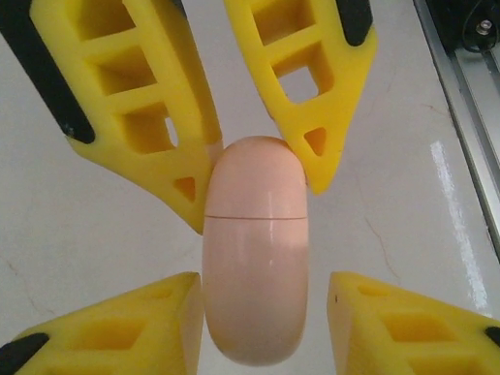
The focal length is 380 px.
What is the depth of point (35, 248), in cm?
33.6
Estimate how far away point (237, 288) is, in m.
0.068
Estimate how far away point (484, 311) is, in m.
0.258
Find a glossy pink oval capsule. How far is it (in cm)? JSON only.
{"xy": [255, 233], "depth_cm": 7.0}
